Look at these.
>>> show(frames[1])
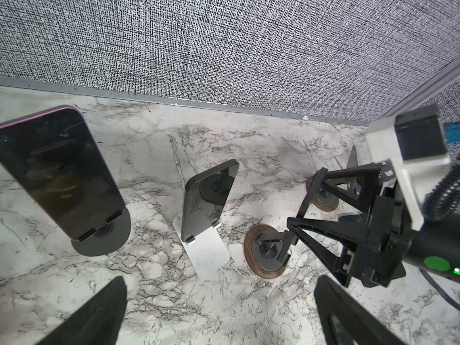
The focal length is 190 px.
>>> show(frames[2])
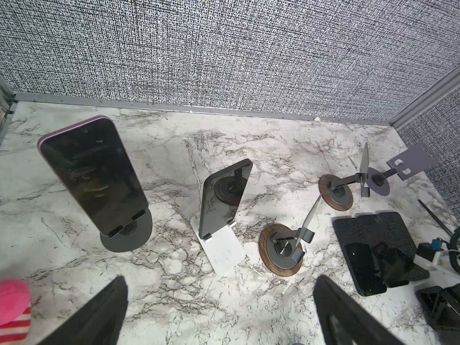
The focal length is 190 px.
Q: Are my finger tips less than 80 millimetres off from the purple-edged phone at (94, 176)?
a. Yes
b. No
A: b
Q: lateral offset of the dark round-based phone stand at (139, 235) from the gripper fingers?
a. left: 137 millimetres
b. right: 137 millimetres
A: a
